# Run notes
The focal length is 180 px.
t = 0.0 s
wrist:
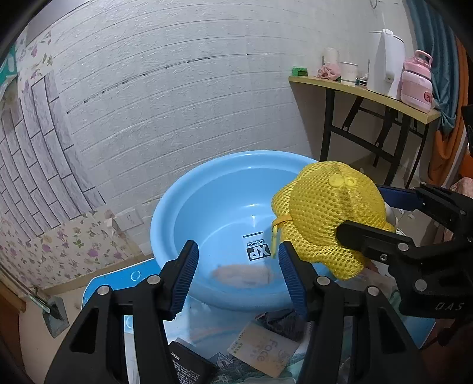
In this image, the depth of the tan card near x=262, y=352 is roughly 13.3 centimeters.
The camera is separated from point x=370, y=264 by 20.4 centimeters.
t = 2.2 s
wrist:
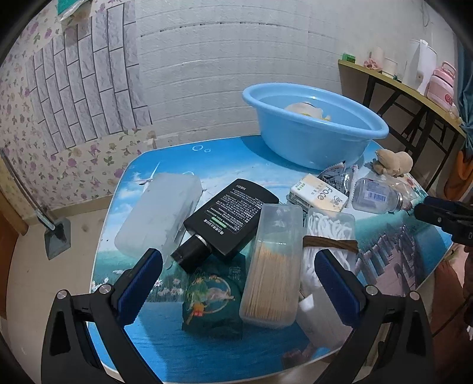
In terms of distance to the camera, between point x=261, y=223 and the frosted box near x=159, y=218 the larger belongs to the frosted box near x=159, y=218.
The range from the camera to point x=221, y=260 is 15.9 centimeters.
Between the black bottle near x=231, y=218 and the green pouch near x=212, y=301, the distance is 7.9 centimeters.
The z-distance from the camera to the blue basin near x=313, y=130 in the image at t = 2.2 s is 19.3 centimeters.
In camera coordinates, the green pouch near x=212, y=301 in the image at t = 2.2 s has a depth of 12.5 centimeters.
